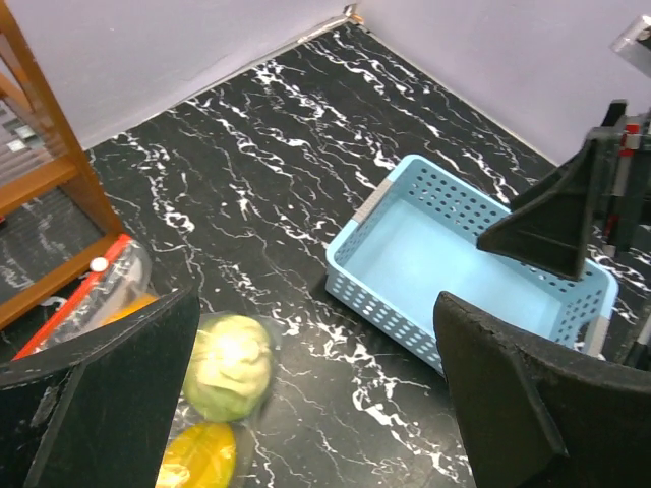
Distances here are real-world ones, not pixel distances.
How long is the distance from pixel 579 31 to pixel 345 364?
598 millimetres

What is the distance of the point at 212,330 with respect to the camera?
1.214ft

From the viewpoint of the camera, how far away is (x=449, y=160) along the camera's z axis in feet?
2.116

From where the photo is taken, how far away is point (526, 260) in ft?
0.989

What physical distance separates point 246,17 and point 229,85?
0.369ft

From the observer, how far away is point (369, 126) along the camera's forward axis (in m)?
0.657

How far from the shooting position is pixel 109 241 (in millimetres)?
465

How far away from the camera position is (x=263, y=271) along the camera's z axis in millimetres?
500

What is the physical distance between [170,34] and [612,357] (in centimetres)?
74.4

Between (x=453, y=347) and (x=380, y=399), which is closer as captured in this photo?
(x=453, y=347)

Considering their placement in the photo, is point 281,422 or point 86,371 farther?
point 281,422

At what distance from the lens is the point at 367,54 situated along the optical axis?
2.473ft

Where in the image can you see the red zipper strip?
(76, 292)

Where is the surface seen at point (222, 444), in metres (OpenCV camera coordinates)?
(-0.087, 0.179, 0.358)

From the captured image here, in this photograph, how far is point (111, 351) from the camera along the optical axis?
0.291ft

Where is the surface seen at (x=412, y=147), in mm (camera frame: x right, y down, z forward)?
(153, -161, 647)

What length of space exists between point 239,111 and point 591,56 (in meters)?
0.544

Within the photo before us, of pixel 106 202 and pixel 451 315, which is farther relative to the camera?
pixel 106 202
